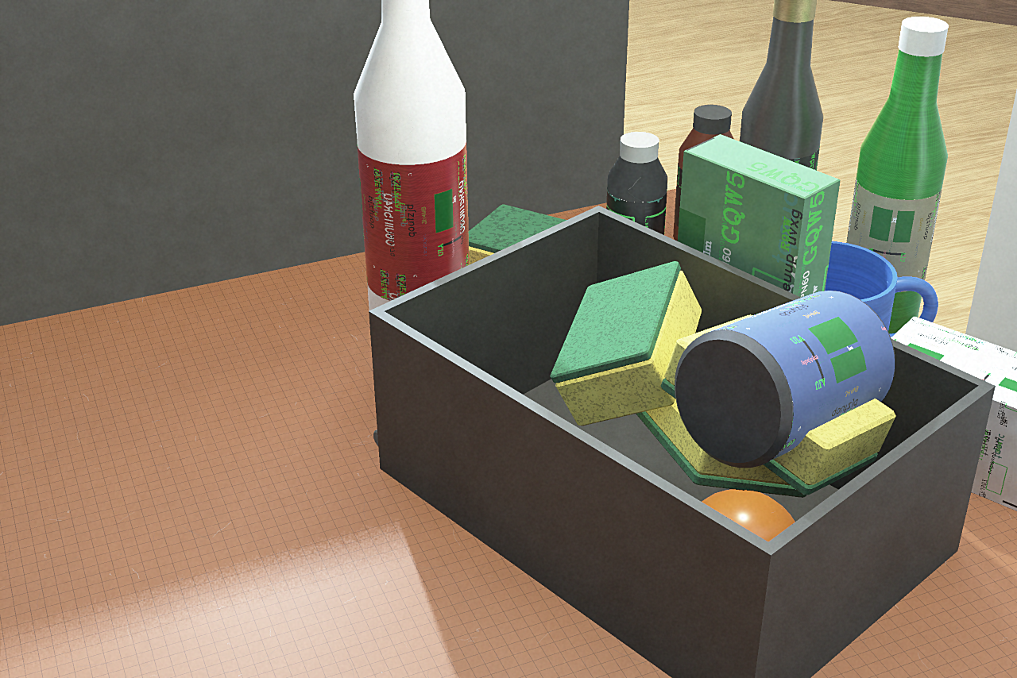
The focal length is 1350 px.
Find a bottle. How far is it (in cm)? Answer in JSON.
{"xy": [904, 165], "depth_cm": 93.0}
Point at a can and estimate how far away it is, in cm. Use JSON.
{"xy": [782, 375], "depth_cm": 67.5}
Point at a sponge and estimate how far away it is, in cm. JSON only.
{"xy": [624, 344], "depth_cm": 77.5}
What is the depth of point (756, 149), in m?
0.865
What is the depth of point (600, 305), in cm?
83.1
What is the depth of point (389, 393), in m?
0.831
